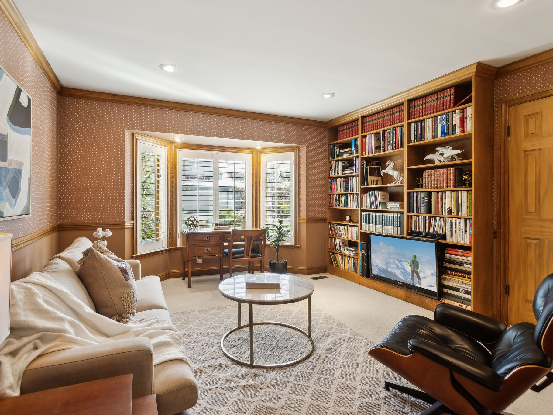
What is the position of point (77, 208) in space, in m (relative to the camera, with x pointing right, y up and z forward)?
(-2.43, -0.01, 3.59)

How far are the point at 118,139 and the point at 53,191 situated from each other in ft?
3.27

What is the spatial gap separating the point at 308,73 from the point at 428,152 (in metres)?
1.87

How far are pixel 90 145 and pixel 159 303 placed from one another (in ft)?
8.11

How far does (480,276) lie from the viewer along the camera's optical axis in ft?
10.2

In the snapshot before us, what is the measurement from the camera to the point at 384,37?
247 cm

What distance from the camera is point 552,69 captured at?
2.79 metres

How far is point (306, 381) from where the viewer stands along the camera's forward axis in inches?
82.5

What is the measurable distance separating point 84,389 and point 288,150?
15.1ft

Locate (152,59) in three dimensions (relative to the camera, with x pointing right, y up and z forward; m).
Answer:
(-1.17, 1.39, 2.79)

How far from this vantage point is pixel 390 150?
4059 millimetres

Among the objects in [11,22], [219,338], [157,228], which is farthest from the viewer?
[157,228]

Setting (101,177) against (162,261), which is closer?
(101,177)

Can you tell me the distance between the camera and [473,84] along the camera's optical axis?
306cm

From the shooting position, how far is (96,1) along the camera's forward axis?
6.40 feet

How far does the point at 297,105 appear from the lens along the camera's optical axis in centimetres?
426

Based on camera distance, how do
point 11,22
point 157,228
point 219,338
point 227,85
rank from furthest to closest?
point 157,228 → point 227,85 → point 219,338 → point 11,22

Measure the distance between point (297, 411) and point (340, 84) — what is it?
125 inches

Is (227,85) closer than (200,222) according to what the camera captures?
Yes

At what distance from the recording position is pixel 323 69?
3080mm

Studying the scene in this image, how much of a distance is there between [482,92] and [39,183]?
4.39 meters

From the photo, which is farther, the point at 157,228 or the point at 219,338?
the point at 157,228

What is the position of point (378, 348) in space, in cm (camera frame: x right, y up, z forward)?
(58, -81, 176)
